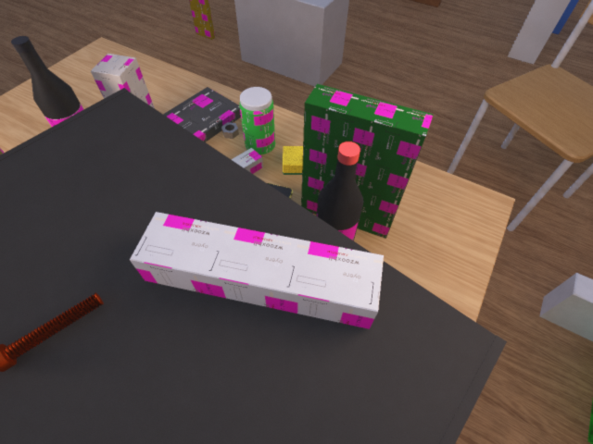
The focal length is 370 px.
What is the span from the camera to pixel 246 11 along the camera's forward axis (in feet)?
6.827

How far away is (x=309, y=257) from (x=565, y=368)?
4.780 feet

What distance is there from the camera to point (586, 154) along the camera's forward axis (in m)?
1.256

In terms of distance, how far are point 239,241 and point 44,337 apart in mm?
162

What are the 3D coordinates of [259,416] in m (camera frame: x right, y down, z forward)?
(-0.026, 0.137, 0.259)

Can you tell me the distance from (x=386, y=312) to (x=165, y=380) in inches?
7.04

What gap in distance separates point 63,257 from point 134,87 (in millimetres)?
655

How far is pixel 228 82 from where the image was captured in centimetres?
223.3

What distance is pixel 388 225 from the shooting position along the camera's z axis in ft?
2.478

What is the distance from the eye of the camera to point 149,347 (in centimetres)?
28.5

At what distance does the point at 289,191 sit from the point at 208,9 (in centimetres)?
204.5

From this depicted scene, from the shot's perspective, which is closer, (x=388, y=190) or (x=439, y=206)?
(x=388, y=190)

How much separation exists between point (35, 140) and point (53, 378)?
0.910 feet

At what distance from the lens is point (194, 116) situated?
97.4 centimetres

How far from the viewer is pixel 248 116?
32.83 inches

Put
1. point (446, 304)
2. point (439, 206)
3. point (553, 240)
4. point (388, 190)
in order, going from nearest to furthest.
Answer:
point (446, 304) < point (388, 190) < point (439, 206) < point (553, 240)

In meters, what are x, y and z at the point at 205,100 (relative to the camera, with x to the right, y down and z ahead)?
(-0.250, -0.334, 1.013)

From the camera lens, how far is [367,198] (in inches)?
28.29

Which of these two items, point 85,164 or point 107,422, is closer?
point 107,422

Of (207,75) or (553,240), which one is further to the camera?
(207,75)

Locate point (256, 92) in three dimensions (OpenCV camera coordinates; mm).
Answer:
(-92, -296, 841)

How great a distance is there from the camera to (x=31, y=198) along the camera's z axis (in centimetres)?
36.8

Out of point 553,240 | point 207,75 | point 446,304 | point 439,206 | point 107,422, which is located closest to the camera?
point 107,422
